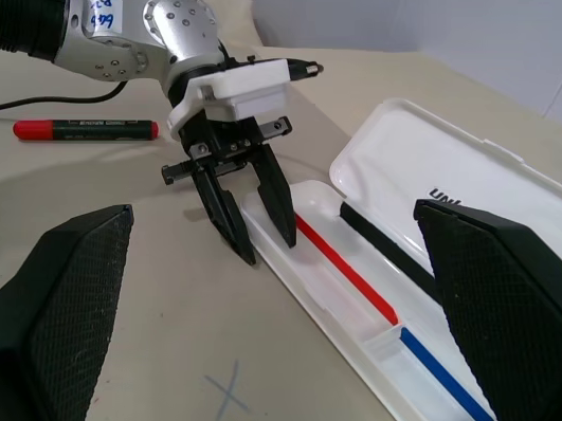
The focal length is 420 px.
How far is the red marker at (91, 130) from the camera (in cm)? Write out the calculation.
Actual size: about 12.5 cm
Edge pixels: (13, 130), (158, 130)
Size in the image = 158 - 13 = 145 px
Distance = focal length * actual size / size in the image = 420 * 12.5 / 145 = 36.2 cm
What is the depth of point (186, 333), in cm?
23.1
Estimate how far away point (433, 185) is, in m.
0.30
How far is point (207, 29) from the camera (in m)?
0.29
